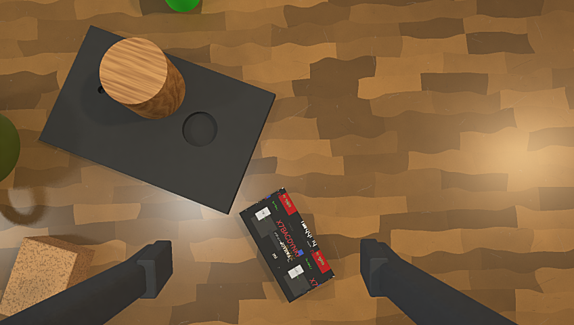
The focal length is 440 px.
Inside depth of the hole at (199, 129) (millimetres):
7
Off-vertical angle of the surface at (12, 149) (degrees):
6
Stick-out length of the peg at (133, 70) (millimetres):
56
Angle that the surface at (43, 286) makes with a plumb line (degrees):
90
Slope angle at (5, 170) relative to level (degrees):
84
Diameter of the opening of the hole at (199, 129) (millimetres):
33
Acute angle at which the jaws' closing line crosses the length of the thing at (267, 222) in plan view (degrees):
60
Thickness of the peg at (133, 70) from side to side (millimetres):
55
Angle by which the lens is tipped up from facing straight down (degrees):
7
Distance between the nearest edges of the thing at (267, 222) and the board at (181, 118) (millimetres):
10
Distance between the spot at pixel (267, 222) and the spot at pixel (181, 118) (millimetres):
123
